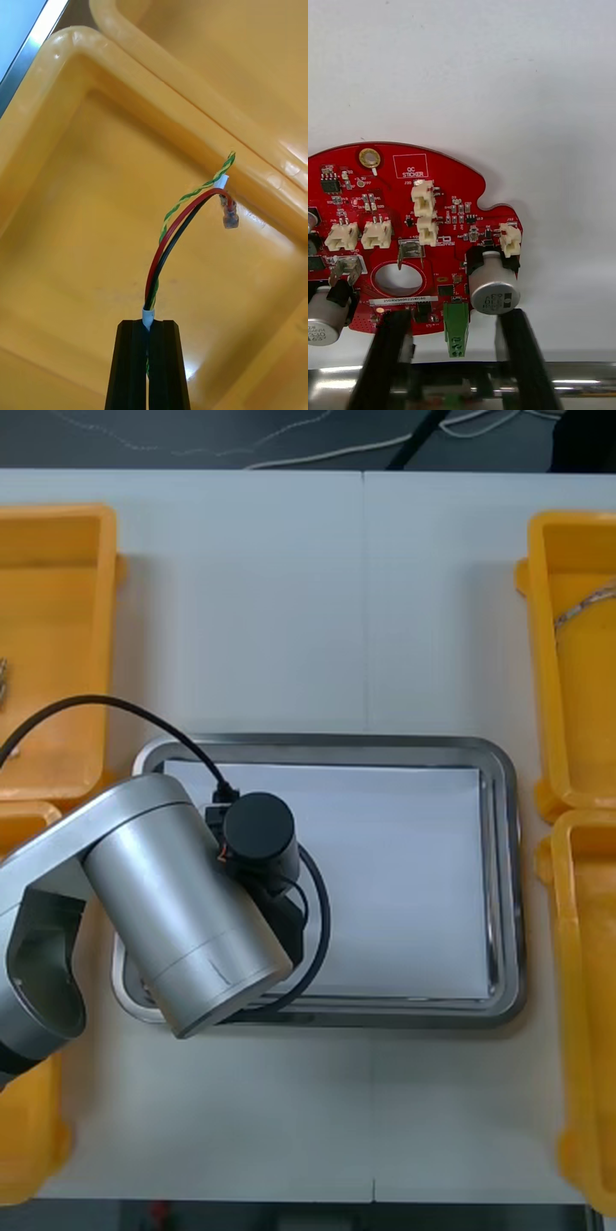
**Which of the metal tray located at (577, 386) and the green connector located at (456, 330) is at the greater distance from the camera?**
The metal tray

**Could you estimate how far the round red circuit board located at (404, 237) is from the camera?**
3.4 in

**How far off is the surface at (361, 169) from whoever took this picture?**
2.9 in

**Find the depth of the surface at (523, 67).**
3.1 in

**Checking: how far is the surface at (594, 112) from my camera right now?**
3.3 in

